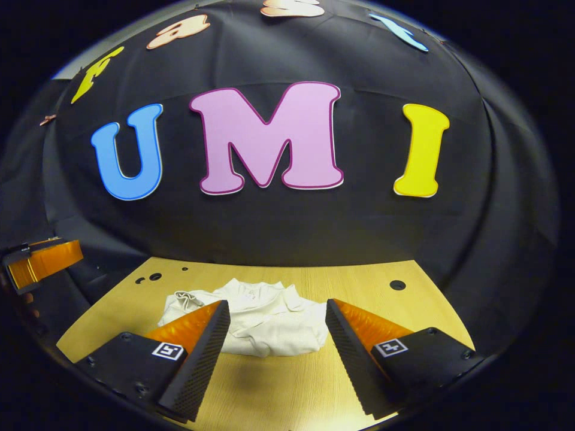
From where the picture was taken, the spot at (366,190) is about 47.4 cm away.
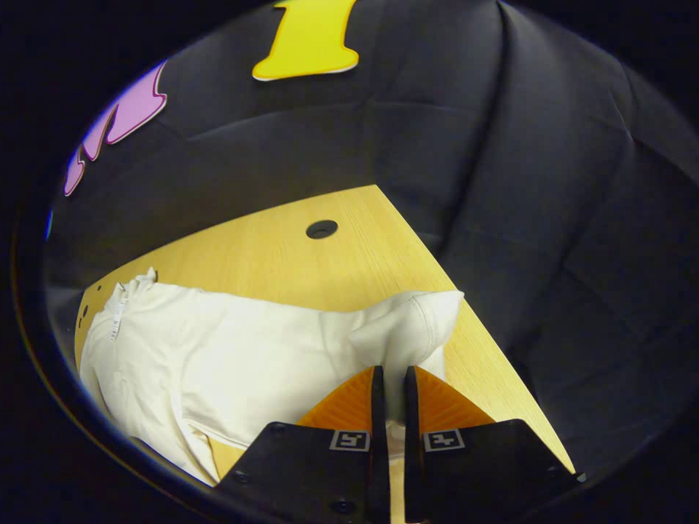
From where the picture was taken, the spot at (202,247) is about 40.4 cm away.
